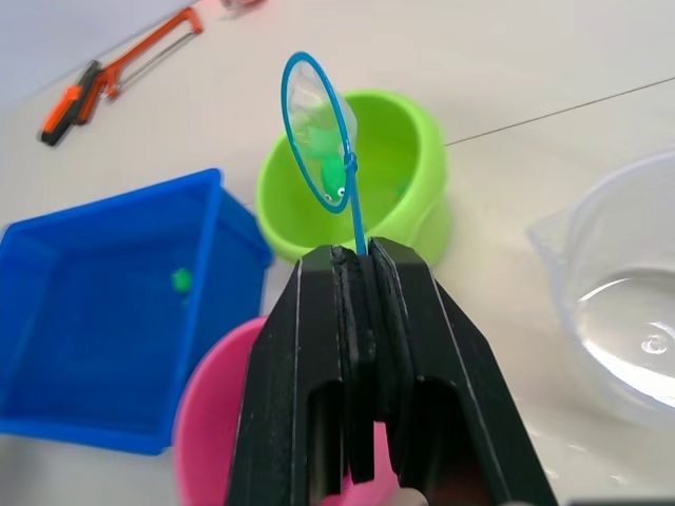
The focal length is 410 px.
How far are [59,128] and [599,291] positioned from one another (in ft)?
2.298

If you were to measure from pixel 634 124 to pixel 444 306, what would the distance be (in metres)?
0.282

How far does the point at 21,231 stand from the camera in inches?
16.34

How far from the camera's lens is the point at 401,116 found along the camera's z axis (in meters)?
0.238

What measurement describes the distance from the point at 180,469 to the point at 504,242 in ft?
0.765

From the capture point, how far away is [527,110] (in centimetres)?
30.7

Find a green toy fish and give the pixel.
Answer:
(334, 179)

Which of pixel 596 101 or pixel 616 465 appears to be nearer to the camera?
pixel 616 465

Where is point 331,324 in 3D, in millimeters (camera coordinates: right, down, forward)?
(-1, 11, 63)

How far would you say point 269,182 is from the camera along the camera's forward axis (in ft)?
0.894

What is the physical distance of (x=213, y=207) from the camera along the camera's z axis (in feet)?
0.972

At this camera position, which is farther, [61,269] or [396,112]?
[61,269]

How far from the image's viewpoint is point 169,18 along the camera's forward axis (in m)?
0.641

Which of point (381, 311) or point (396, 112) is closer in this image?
point (381, 311)

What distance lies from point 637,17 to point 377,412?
376mm

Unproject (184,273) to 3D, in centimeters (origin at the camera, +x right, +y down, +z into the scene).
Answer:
(-14.0, 2.1, 37.5)

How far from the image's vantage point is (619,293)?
0.233 metres

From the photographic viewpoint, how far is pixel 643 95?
0.896 ft
